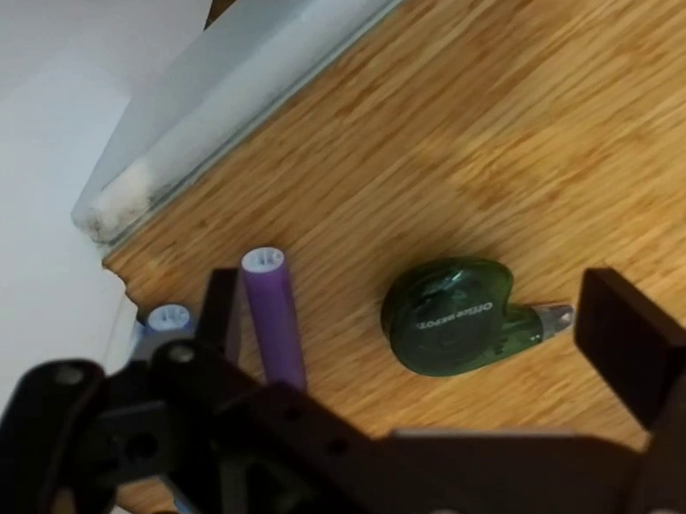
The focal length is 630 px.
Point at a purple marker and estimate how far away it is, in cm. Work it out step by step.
Pixel: (267, 283)
Endpoints: (254, 324), (295, 316)
Apparent size = sqrt((295 - 254)^2 + (324 - 316)^2) = 42 px
True size: about 1.6 cm
Depth = focal length * true size / apparent size = 630 * 1.6 / 42 = 24.0 cm
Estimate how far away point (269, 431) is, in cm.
8.7
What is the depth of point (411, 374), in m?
0.283
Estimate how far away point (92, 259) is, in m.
0.241
